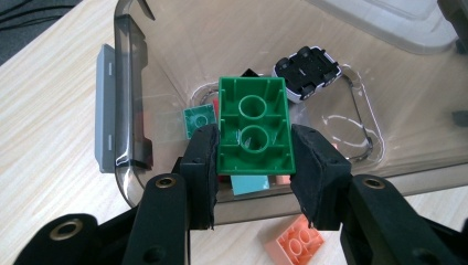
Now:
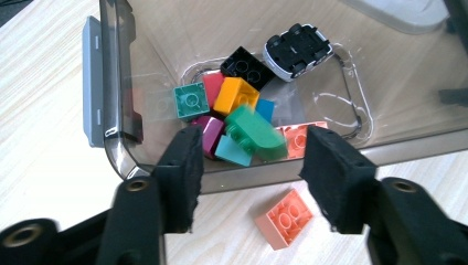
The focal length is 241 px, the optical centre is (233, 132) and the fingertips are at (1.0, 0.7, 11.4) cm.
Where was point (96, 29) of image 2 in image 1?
[110, 56]
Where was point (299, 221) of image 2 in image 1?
[310, 246]
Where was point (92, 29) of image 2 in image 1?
[106, 56]
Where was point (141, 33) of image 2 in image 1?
[152, 57]
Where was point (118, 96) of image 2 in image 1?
[129, 123]
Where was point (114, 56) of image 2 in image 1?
[126, 82]
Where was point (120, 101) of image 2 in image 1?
[132, 128]
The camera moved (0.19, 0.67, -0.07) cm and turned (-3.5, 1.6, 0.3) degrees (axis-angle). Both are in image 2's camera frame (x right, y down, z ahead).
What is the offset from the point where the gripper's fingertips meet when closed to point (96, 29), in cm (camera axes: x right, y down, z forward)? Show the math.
Same point in image 1: (110, 56)
Lens distortion: small
Corrected for the turn = (110, 56) rotated by (3.5, -1.6, -0.3) degrees = (98, 39)
Disparity in y = 39 − 29 = 10 px
Pixels from centre = 39 − 132 = -93 px
Depth = (focal length × move down − pixels from centre × move ahead) ÷ disparity = (241 × 0.67 − (-93) × (-0.07)) ÷ 10 = (161.47 − 6.51) ÷ 10 = 154.96 ÷ 10 = 15.5 cm
Right of the camera ≈ -9.0 cm
Down from the camera ≈ -6.7 cm
Offset = (right, down, depth) − fingertips = (-9.0, -6.7, 15.5) − (1.0, 0.7, 11.4) = (-10.0, -7.4, 4.1) cm
Is that point where the fingertips would close? no
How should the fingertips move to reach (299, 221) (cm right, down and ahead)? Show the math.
Same point in image 1: (310, 246)
Lens distortion: small
Corrected for the turn = (310, 246) rotated by (3.5, -1.6, -0.3) degrees = (301, 227)
Disparity in y = 227 − 221 = 6 px, too small to triangulate
Depth by eye ≈ 21.9 cm
Right of the camera = (x − centre x) × depth ÷ focal length = (299 − 233) × 21.9 ÷ 241 = 6.0 cm
Down from the camera = (y − centre y) × depth ÷ focal length = (221 − 132) × 21.9 ÷ 241 = 8.1 cm
Offset = (right, down, depth) − fingertips = (6.0, 8.1, 21.9) − (1.0, 0.7, 11.4) = (5.0, 7.4, 10.5) cm
Is that point where the fingertips would close? no
